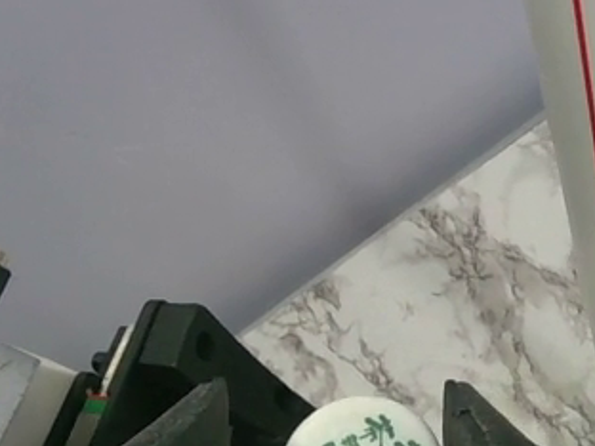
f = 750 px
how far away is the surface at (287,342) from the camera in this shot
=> ~676 millimeters
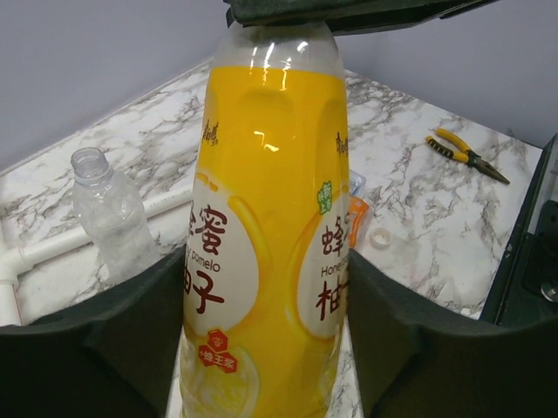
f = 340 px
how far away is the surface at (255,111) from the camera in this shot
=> ~104 millimeters
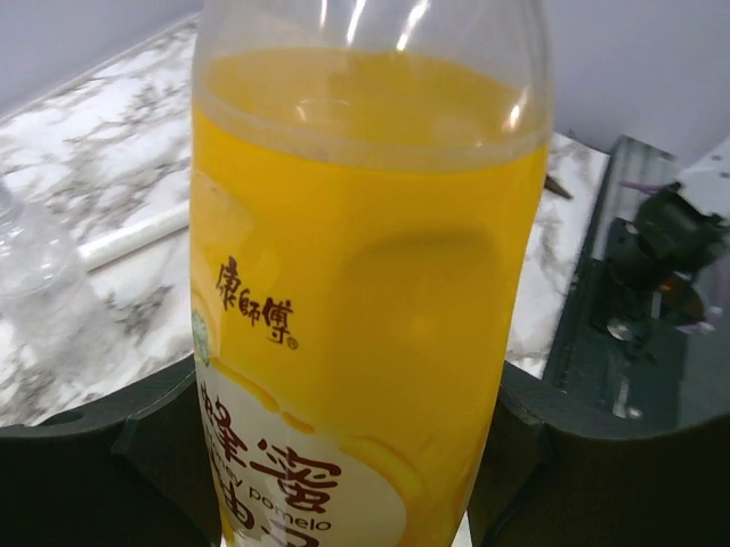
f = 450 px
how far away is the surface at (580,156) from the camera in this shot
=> ~697 millimeters
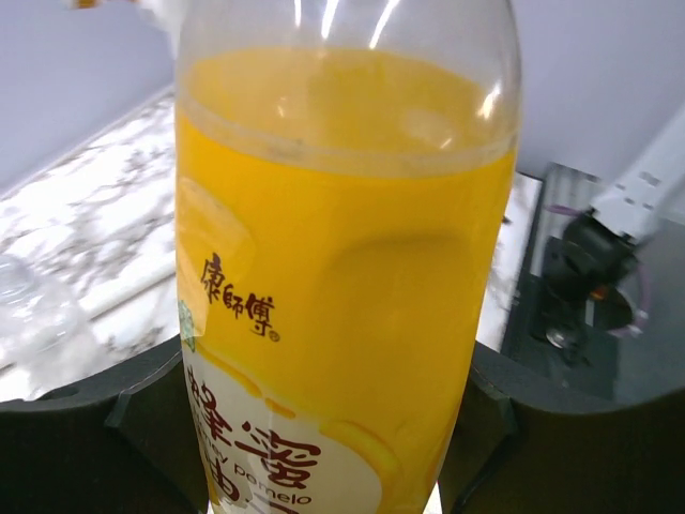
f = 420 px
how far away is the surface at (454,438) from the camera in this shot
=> ~94 millimeters
